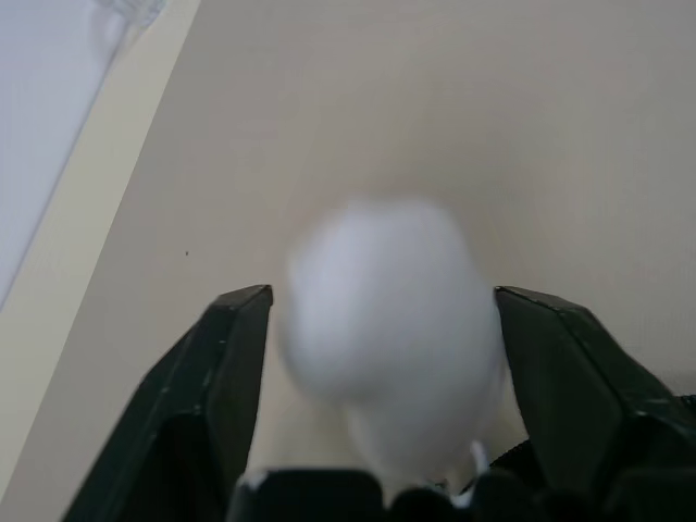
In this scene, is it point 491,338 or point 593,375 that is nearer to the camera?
point 593,375

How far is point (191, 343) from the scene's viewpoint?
69mm

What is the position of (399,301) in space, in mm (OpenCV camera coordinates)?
(10, 8, 86)

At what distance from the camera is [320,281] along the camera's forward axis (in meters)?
0.087

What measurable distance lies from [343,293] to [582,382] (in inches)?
1.73

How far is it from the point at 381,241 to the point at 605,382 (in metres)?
0.050

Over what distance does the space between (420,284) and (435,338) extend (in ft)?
0.039

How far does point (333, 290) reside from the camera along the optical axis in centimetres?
8.6

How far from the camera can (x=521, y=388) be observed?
0.263ft

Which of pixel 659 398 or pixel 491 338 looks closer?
pixel 659 398

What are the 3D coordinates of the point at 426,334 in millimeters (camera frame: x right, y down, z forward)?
(15, 14, 83)

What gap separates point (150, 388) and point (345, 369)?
3.4 centimetres

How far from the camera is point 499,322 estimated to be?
88mm

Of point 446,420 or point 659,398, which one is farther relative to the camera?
point 446,420

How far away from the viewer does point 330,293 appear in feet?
0.281

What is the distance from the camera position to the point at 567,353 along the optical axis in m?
0.069

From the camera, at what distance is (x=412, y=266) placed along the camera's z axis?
0.299 ft

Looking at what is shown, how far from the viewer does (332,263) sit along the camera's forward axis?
90 millimetres

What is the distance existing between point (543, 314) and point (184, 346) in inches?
2.47

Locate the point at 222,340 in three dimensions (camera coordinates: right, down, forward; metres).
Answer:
(-0.020, 0.013, 0.069)
